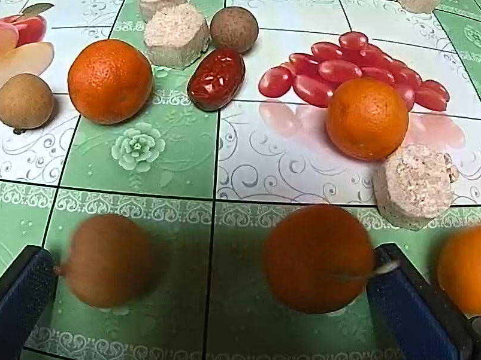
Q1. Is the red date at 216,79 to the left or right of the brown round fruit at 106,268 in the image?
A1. right

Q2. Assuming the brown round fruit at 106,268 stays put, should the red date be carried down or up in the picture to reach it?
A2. down

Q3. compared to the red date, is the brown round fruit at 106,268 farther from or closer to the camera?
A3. closer

